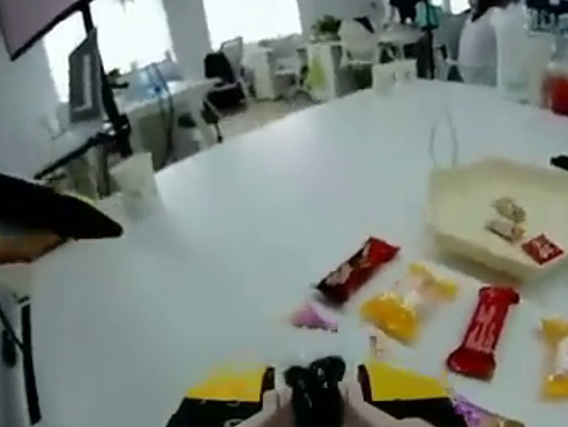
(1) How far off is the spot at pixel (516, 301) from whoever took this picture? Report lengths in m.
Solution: The camera is 0.232 m from the spot at pixel (516, 301).
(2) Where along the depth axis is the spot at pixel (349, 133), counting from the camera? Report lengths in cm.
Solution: I'd say 66.0 cm.
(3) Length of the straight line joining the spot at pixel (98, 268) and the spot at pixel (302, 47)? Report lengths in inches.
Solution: My estimate is 166.2 in.
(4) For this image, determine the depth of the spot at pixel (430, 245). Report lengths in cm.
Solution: Maybe 32.9 cm.
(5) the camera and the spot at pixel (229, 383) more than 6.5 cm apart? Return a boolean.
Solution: true
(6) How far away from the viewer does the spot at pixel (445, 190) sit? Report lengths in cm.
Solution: 38.4 cm.
